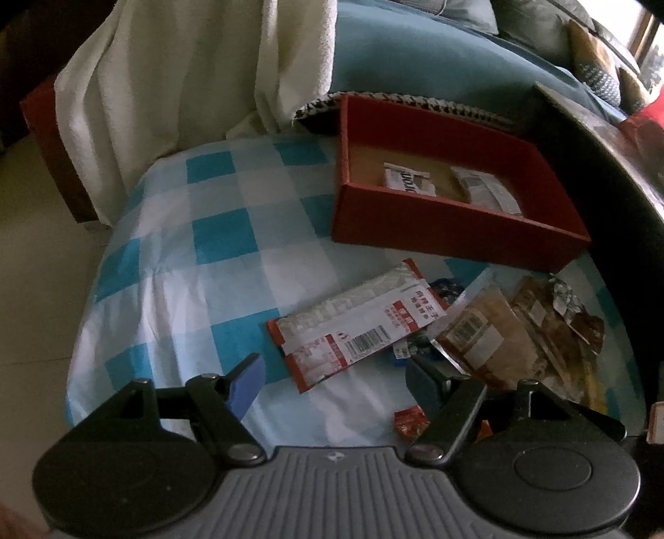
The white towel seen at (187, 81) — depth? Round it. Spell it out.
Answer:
Thirty centimetres
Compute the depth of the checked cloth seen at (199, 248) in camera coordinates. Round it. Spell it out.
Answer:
Twenty-six centimetres
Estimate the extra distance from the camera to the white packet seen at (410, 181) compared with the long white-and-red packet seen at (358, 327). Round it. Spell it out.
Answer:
Nine centimetres
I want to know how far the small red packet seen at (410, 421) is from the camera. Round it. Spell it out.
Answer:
Twenty centimetres
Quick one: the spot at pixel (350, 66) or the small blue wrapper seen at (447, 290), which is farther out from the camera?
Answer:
The spot at pixel (350, 66)
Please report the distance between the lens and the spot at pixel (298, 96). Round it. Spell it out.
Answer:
Twenty-nine centimetres
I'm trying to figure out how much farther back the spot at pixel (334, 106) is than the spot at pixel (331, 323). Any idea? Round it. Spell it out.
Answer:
Eleven centimetres
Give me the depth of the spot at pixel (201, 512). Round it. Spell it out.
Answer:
Four centimetres
